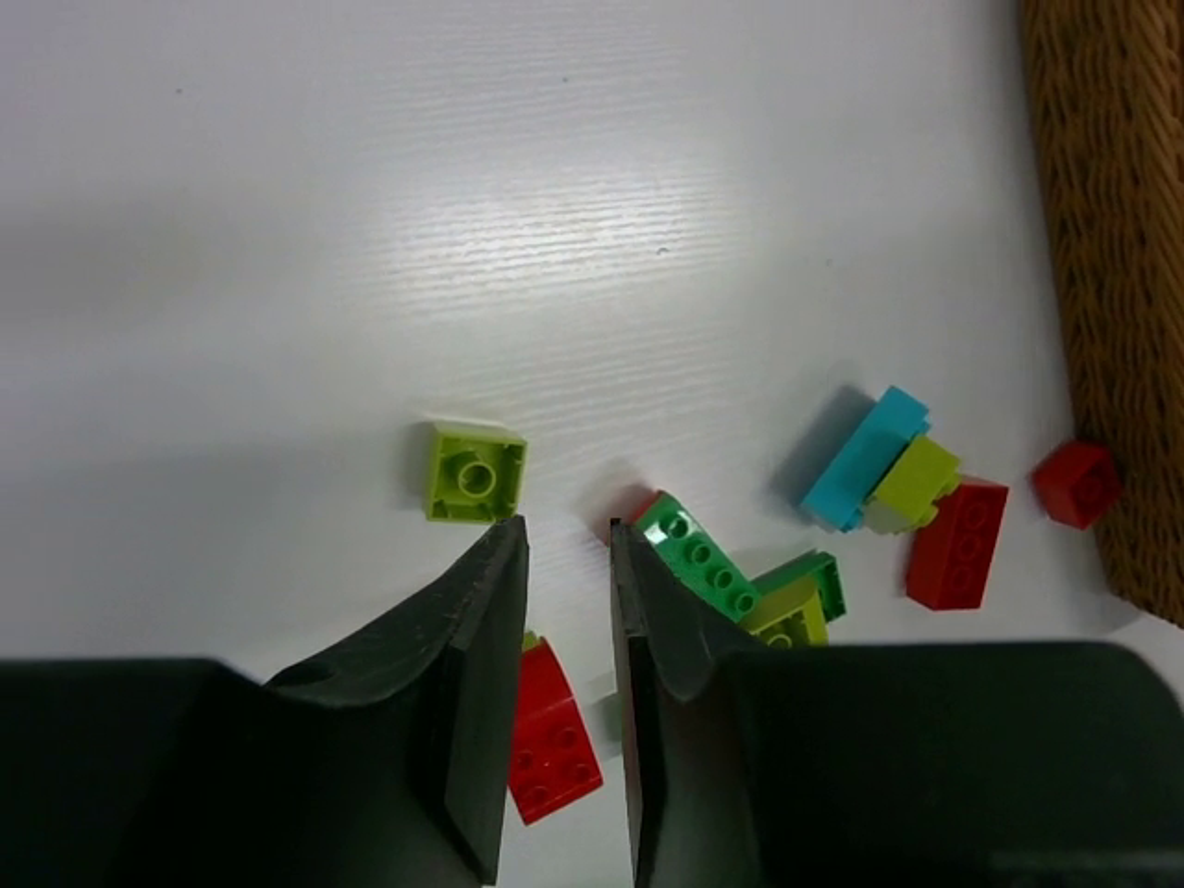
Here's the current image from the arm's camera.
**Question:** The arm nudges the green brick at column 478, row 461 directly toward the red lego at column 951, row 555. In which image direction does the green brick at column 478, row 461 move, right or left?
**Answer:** Right.

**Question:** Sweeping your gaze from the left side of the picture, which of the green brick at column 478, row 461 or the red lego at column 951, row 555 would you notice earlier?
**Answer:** The green brick.

